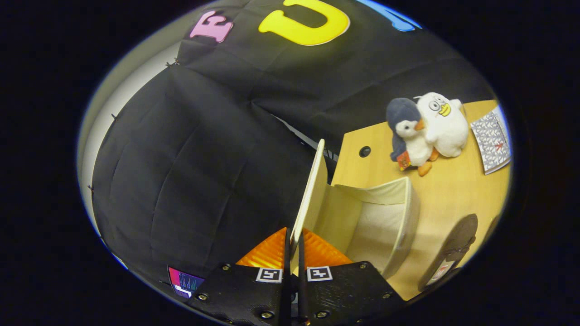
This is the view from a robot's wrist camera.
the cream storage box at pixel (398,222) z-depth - 11.5 in
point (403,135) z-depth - 10.4 in
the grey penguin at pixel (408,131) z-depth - 9.6 in
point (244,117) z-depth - 31.1 in
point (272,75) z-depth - 23.0 in
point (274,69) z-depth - 21.3 in
